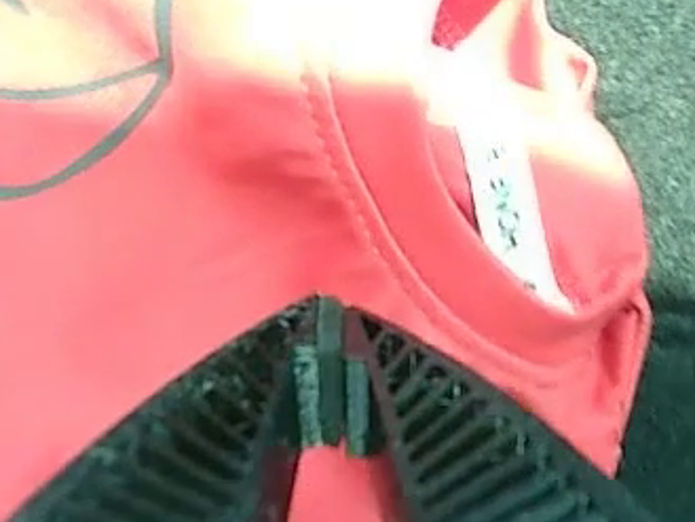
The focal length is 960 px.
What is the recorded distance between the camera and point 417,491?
3.83 inches

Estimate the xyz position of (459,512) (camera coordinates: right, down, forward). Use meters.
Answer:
(0.011, 0.024, 0.094)

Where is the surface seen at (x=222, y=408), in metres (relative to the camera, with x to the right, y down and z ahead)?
(-0.014, 0.016, 0.110)

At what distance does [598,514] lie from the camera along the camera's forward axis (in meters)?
0.09

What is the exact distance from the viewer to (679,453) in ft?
0.70

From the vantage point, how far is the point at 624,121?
203 mm

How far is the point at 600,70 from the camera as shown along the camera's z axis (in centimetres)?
20.2

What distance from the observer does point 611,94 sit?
0.665 ft

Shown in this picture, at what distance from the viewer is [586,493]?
95 mm

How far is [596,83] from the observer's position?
0.20 metres

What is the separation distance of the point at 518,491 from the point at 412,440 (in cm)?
1.3

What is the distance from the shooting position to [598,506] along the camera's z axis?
0.09 m

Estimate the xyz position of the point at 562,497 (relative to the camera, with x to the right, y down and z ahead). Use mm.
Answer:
(21, 23, 95)
